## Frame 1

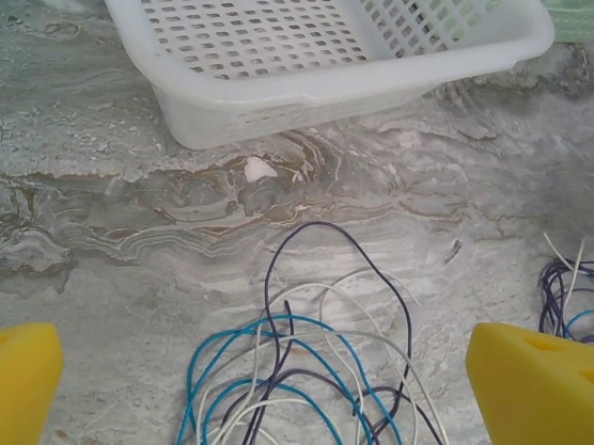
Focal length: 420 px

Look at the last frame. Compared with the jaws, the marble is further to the left in the image.
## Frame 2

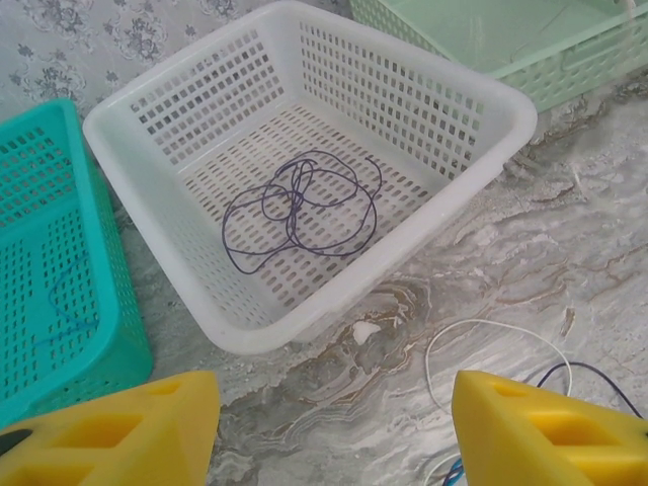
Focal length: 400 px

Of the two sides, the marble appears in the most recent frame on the right.
